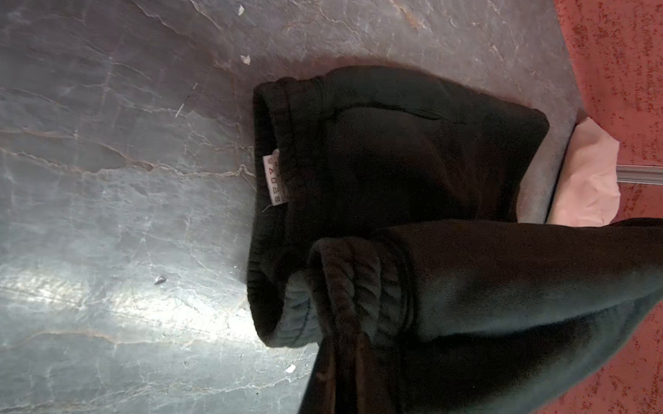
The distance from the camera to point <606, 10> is 0.403 m.
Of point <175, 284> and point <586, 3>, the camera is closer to point <175, 284>.
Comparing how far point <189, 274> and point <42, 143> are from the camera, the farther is point <189, 274>.
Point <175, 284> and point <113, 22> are 0.154 m apart.
